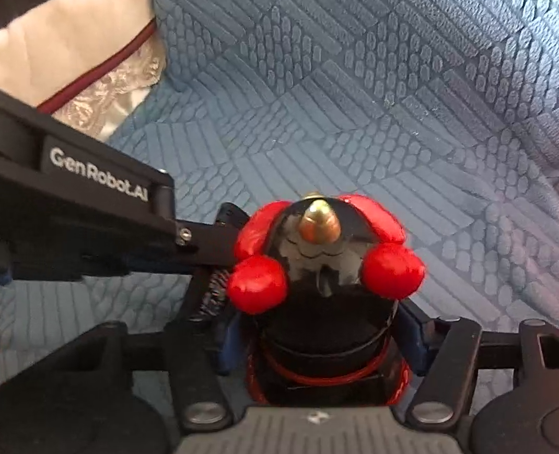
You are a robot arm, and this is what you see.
Can you tell me which is farther away, the blue textured cushion located at (365, 41) or the black figurine located at (321, 302)?
A: the black figurine
B: the blue textured cushion
B
Report the point-to-point distance between the black figurine located at (321, 302) and the blue textured cushion located at (365, 41).
A: 37.7 cm
B: 24.8 cm
B
Distance of the cream pillow located at (25, 41) from the lens?
A: 19.6 cm
B: 9.8 cm
C: 4.9 cm
A
What's the camera depth reading for pixel (49, 300)?
A: 22.7 cm
B: 15.5 cm
A
Is pixel (516, 417) at less than 3 cm from the camera?
A: No
B: Yes
A
How far are pixel (49, 300) and the cream pillow located at (25, 41) from each other?
A: 54.3 cm
B: 17.5 cm
C: 30.8 cm
B
Which has more distance from the camera: pixel (138, 357) or pixel (489, 53)?
A: pixel (138, 357)
B: pixel (489, 53)
B
please estimate depth for pixel (475, 100)
A: 26.1 cm
B: 12.9 cm
A
